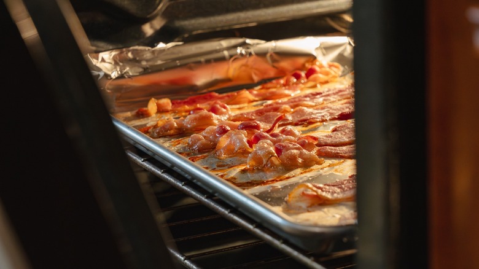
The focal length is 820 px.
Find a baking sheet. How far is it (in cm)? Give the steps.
Location: (225, 77)
Edges: (129, 48), (354, 217)
Span in pixels = sqrt((354 - 129)^2 + (217 - 48)^2) = 281 px
Actual span ≈ 34.4 cm
Distance = focal length * actual span / span in pixels = 820 * 34.4 / 281 = 100.4 cm
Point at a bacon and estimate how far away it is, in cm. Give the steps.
Location: (306, 109)
Edges: (231, 120), (354, 101)
Span in pixels = sqrt((354 - 231)^2 + (120 - 101)^2) = 124 px
Actual span ≈ 13.9 cm
Distance = focal length * actual span / span in pixels = 820 * 13.9 / 124 = 91.9 cm
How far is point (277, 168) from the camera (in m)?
0.778
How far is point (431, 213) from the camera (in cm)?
48.4
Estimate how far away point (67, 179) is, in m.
0.475
